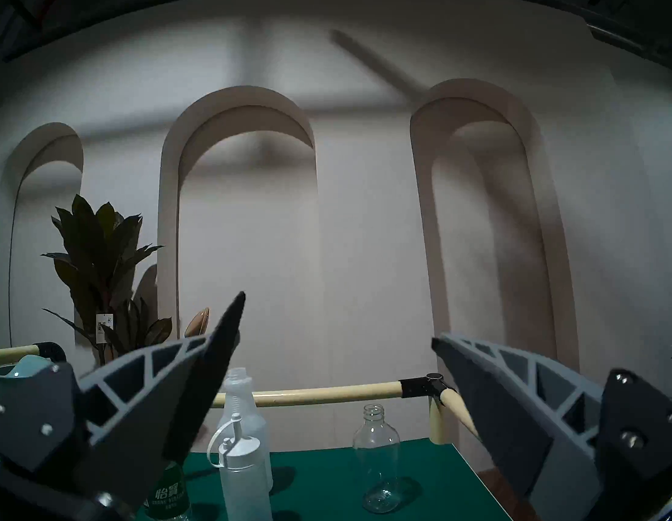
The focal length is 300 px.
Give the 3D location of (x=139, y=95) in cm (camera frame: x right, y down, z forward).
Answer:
(-111.1, -92.7, 147.6)

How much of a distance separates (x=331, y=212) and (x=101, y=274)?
1061 mm

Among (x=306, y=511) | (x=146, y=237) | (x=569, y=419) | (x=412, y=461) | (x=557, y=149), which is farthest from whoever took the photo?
(x=557, y=149)

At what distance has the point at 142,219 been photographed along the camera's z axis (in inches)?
54.70

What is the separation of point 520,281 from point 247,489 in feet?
5.709

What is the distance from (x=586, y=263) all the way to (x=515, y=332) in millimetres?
544

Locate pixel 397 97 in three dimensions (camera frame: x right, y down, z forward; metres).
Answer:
(0.332, -0.877, 1.515)

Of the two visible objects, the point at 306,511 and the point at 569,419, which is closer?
the point at 569,419

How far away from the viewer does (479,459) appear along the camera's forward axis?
4.807ft

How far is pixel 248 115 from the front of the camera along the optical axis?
5.513 feet

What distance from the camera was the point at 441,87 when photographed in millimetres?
1576

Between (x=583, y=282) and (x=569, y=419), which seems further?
(x=583, y=282)

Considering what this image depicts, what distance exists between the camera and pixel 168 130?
1452 mm

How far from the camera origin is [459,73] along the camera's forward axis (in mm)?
1549

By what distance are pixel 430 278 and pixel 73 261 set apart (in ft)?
5.482

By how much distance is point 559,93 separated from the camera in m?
1.565

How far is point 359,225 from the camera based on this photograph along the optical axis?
1427 millimetres

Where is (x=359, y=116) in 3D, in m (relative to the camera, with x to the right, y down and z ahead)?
(0.124, -0.751, 1.495)

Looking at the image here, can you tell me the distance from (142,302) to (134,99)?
1143 mm

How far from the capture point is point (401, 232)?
4.682 feet

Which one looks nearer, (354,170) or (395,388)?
(395,388)

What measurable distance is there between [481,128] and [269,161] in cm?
130.5

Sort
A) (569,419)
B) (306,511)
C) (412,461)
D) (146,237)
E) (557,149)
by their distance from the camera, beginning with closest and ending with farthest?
1. (569,419)
2. (306,511)
3. (412,461)
4. (146,237)
5. (557,149)
